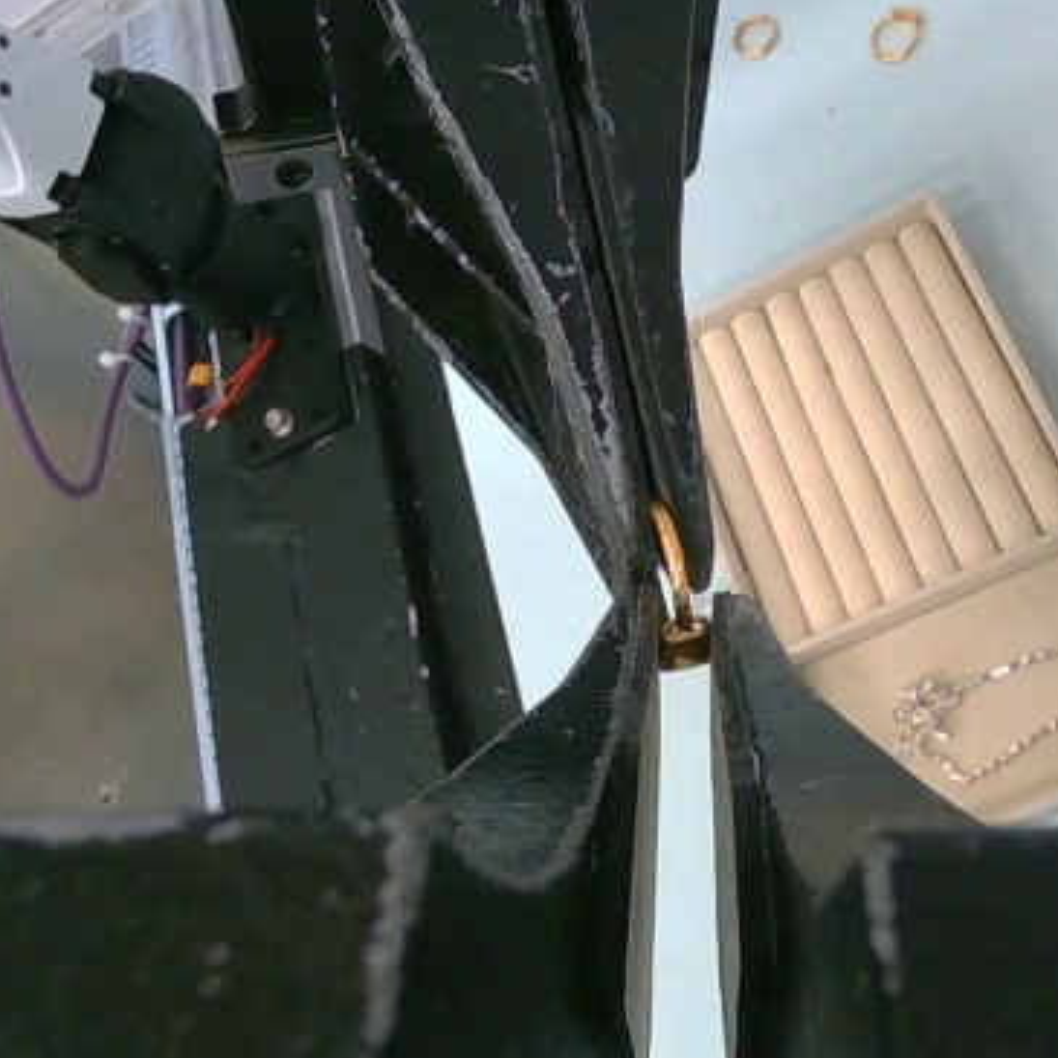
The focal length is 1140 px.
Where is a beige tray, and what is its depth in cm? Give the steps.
Pixel: (911, 529)
Opposite edges: (777, 279), (1052, 806)
Size in the image = √((1052 − 777)² + (806 − 279)²) = 594 px
Real size ≈ 22.8 cm
Depth = focal length × real size ÷ size in the image = 1140 × 22.8 ÷ 594 = 43.8 cm
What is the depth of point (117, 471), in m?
0.610
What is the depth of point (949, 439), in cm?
42.6
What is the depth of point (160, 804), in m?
0.534
